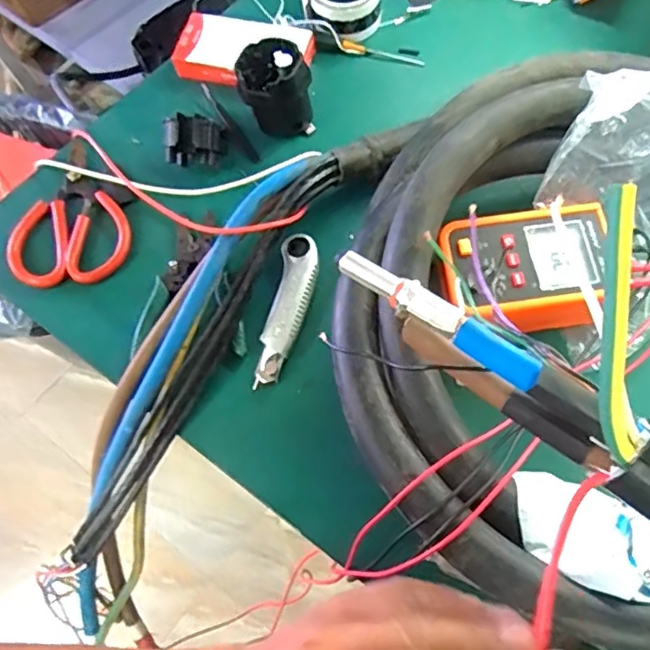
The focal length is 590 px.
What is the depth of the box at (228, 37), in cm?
68.7
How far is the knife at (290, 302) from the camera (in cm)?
55.6
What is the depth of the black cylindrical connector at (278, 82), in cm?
62.5
